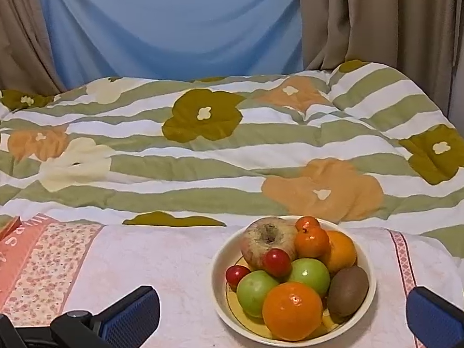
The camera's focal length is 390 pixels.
Input: Turn the picture a quarter turn clockwise: would the kiwi be above or below the brownish apple?
Output: below
Input: Tracing a straight line with your finger from the kiwi toward the brownish apple, do you move left or right?
Output: left
